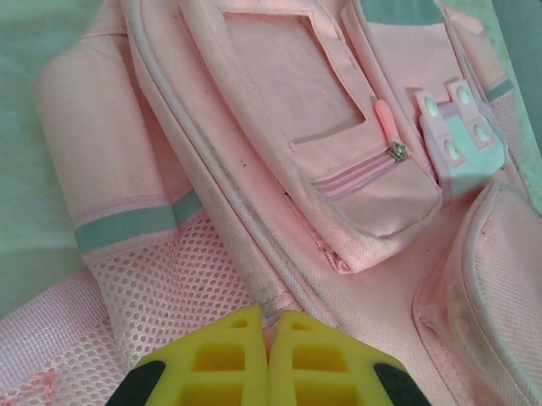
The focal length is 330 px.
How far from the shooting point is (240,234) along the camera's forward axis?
12.2 cm

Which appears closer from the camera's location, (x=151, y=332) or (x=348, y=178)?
(x=151, y=332)

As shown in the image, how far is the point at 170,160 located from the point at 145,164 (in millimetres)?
13

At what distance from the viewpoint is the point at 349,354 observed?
6.7 centimetres

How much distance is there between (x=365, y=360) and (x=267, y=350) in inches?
0.78

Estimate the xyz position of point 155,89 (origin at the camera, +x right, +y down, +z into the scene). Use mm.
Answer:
(-43, -45, 128)

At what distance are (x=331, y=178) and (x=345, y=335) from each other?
0.289 ft

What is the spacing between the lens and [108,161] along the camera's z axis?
12.8 cm

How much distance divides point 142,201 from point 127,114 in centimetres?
3.9

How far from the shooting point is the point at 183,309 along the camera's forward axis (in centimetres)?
12.8

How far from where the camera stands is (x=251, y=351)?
0.07m

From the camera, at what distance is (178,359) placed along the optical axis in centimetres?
6.5

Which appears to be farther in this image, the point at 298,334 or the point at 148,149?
the point at 148,149

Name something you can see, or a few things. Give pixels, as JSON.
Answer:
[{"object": "mesh pocket", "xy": [169, 279]}]

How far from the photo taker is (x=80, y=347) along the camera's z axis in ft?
0.42

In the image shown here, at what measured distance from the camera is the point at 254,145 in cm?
13.6

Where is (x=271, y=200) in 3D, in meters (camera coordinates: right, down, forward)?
(0.002, -0.002, 0.131)

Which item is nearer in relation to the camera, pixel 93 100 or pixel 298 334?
pixel 298 334
